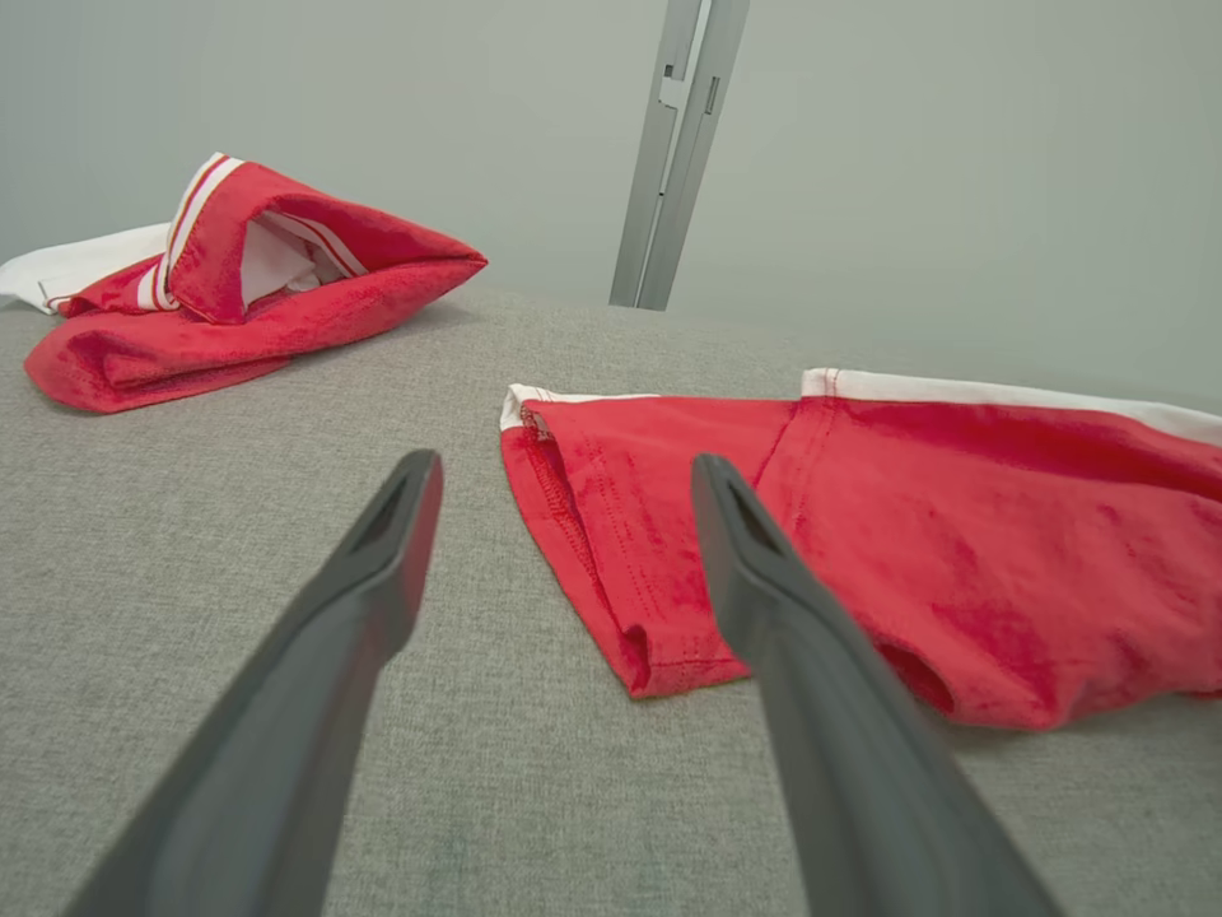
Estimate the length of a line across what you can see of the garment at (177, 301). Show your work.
Physical size ≈ 17.5 cm
Endpoints: (28, 373), (371, 208)
Size in pixels = √((371 - 28)² + (373 - 208)²) = 381 px
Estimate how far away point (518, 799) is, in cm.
16.5
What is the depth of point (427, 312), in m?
0.387
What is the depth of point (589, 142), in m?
0.666
